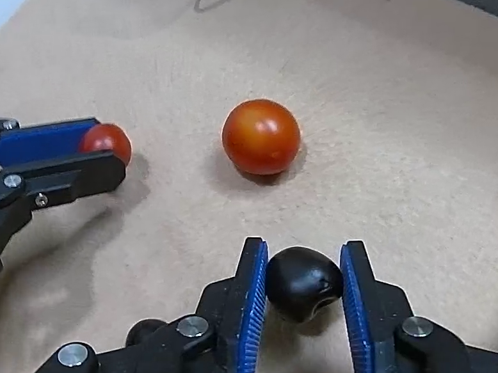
Which of these is closer to the viewer: the red cherry tomato seen at [262, 130] or the dark fruit seen at [305, 280]?
the dark fruit

how wide would u say the red cherry tomato seen at [262, 130] is
about 1.2 inches

Across, is the dark fruit seen at [305, 280] bigger than 2 inches?
no

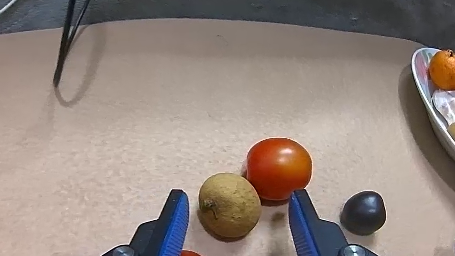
how wide would u say the brown round fruit seen at [230, 204] is
about 1.0 inches

Across, is the small cherry tomato seen at [277, 167] bigger than 0.6 inches?
yes

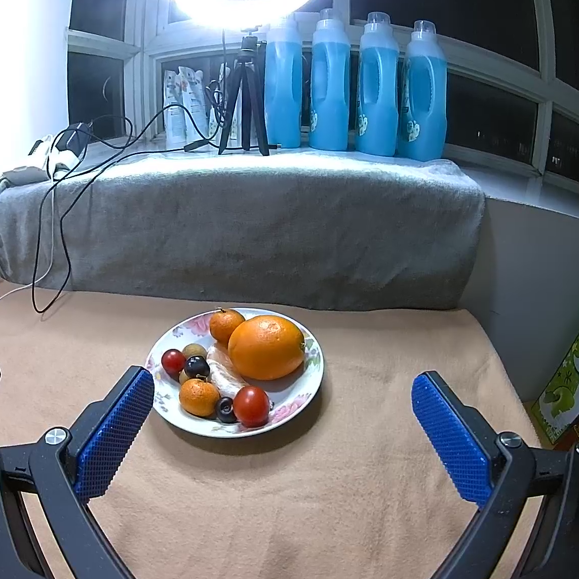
how wide would u say the red tomato seen at [252, 404] is
about 1.1 inches

